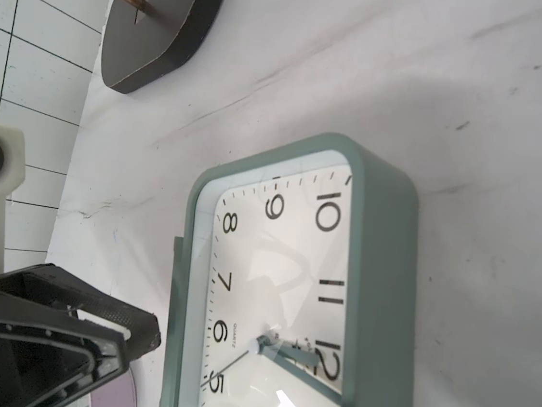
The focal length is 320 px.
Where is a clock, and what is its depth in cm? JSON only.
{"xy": [288, 345], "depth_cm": 12.3}
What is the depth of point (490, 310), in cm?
10.5
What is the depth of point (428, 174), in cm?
12.4
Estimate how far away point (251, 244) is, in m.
0.14
